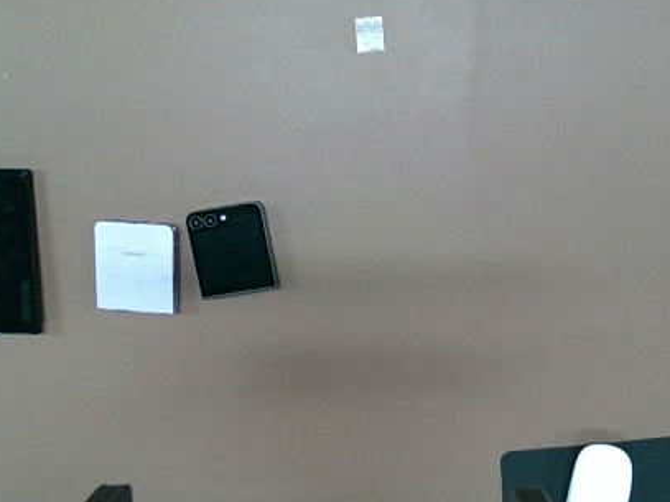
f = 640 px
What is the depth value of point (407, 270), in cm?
60.1 centimeters
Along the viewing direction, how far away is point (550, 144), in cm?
57.2 centimeters
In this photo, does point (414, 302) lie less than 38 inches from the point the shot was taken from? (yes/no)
Yes
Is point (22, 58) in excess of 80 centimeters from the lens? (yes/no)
No
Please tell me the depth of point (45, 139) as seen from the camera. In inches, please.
23.6 inches
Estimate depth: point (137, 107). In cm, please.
58.9 centimeters
